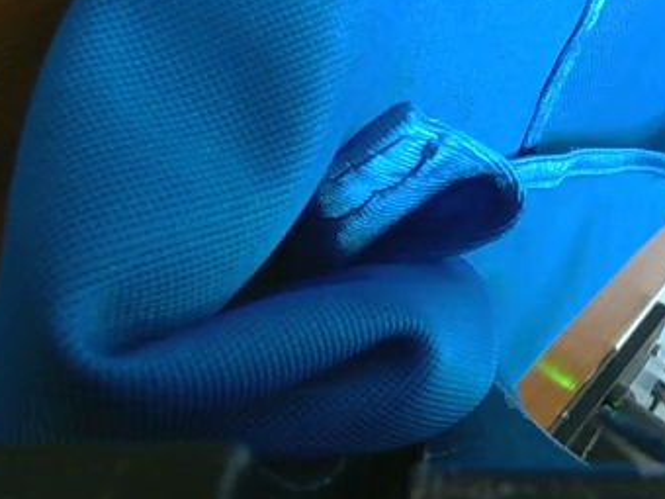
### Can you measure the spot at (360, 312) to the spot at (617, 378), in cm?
44.6cm

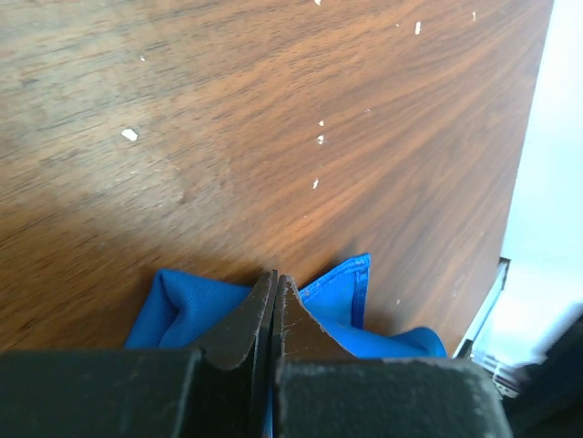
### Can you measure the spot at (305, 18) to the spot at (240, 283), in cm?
10.3cm

